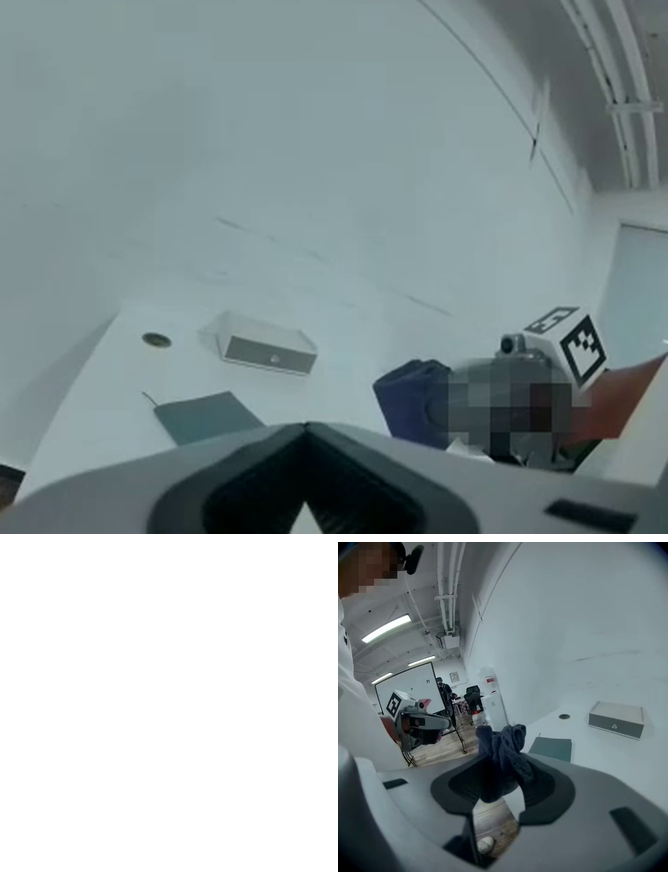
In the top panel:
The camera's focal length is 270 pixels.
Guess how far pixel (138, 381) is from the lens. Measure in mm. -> 381 mm
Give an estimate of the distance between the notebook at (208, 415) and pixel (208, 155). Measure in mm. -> 625 mm
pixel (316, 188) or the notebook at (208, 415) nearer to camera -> the notebook at (208, 415)
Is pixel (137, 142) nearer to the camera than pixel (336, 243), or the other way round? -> pixel (137, 142)
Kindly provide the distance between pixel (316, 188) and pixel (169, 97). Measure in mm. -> 484 mm
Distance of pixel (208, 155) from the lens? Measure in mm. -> 659 mm
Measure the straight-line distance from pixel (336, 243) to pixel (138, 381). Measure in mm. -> 666 mm
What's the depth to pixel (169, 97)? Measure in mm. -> 583 mm
